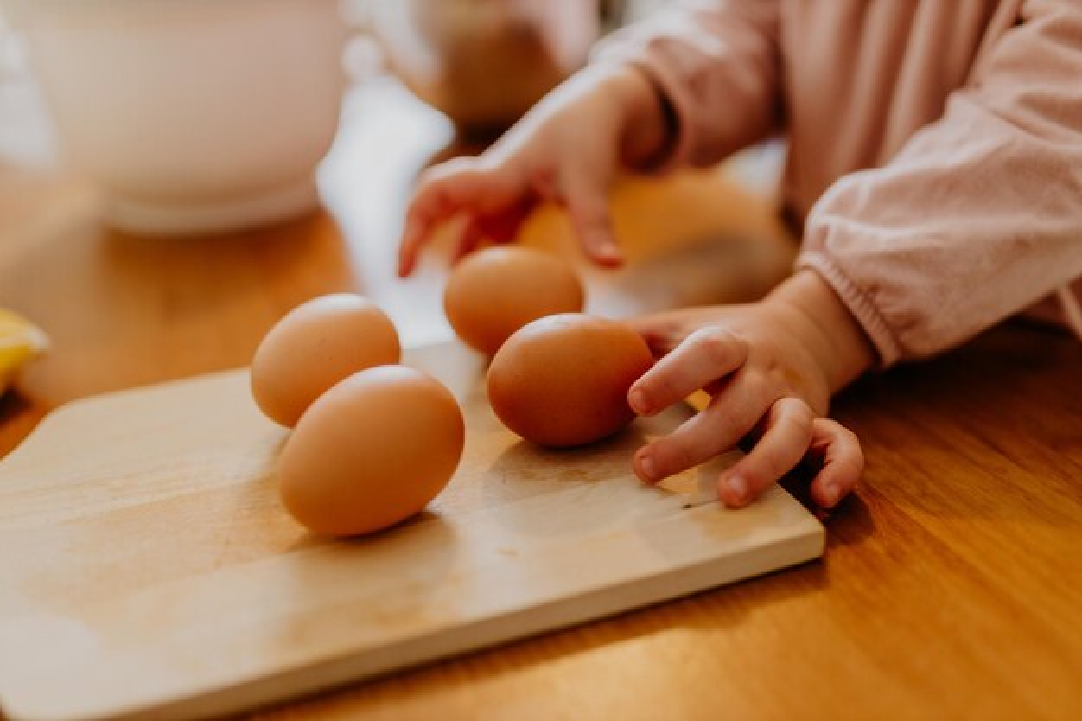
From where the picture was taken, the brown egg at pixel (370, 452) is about 415 mm away.
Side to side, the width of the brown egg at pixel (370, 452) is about 41 mm.
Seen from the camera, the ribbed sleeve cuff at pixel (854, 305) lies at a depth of 489 mm.
